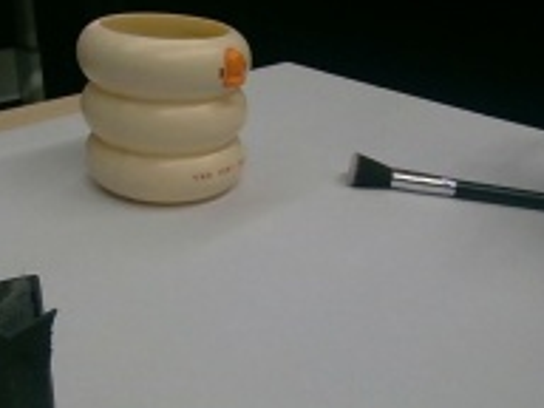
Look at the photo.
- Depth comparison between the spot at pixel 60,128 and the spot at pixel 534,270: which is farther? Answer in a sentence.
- Measured from the camera, the farther of the spot at pixel 60,128 and the spot at pixel 534,270 is the spot at pixel 60,128.
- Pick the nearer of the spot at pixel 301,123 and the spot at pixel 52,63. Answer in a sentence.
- From the camera's viewpoint, the closer of the spot at pixel 301,123 and the spot at pixel 52,63 is the spot at pixel 301,123.
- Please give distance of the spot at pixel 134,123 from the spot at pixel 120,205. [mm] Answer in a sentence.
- The actual distance between the spot at pixel 134,123 and the spot at pixel 120,205 is close to 52 mm.
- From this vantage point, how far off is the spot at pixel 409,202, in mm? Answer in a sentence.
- Judging by eye, the spot at pixel 409,202 is 420 mm from the camera.
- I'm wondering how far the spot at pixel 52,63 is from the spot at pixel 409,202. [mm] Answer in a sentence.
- From the spot at pixel 409,202 to the spot at pixel 52,63 it is 1262 mm.
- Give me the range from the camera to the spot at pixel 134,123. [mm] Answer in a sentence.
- In camera coordinates, the spot at pixel 134,123 has a depth of 362 mm.
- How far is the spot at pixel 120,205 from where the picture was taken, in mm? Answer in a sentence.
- Along the camera's viewing axis, the spot at pixel 120,205 is 380 mm out.
